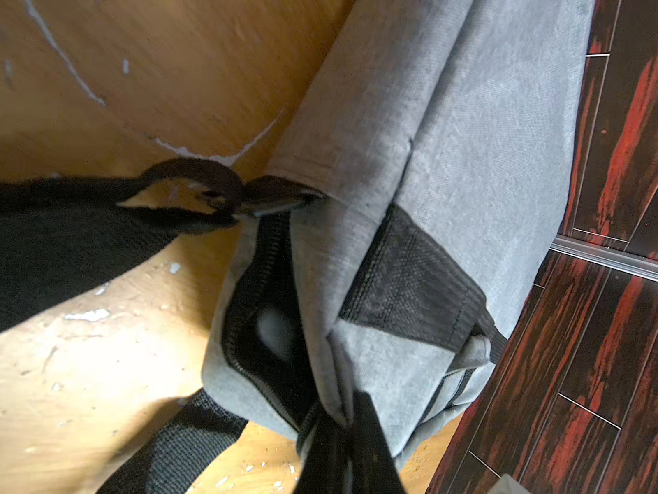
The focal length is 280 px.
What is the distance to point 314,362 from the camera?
3.20 inches

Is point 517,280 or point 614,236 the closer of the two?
point 517,280

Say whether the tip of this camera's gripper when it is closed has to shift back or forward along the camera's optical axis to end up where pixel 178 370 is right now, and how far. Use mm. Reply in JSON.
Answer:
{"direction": "forward", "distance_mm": 41}

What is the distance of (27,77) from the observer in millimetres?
78

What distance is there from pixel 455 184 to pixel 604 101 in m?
0.527

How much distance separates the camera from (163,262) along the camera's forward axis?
0.379 ft

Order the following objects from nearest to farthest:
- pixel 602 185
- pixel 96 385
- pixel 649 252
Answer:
pixel 96 385 < pixel 602 185 < pixel 649 252

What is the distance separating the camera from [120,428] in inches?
5.00

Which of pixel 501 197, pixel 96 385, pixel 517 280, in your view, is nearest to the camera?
pixel 96 385

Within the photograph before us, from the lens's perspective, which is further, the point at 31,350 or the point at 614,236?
the point at 614,236

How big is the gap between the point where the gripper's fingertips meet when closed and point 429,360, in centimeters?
6.2

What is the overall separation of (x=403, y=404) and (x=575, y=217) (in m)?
0.793

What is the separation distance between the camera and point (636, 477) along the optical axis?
53.1 cm

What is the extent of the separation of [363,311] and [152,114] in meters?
0.098

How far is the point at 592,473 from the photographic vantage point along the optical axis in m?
0.567

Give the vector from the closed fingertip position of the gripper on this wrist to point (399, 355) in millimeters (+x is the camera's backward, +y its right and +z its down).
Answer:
(-17, 26, -9)

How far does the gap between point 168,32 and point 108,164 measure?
46 mm

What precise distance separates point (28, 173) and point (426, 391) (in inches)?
7.01

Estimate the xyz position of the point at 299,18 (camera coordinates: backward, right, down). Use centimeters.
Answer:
(-12.2, -1.3, -9.5)

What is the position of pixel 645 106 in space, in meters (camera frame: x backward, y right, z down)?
(-0.395, 0.469, -0.195)

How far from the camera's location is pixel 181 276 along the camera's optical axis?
123 mm

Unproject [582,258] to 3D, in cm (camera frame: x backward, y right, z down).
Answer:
(-71.0, 67.2, 2.8)

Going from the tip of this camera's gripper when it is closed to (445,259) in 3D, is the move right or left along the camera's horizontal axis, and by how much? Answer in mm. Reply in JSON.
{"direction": "right", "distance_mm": 50}

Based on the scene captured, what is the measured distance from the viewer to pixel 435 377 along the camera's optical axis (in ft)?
0.481

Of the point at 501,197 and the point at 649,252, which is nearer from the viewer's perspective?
the point at 501,197

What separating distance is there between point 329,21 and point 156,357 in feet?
0.548

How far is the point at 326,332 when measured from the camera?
0.270 feet
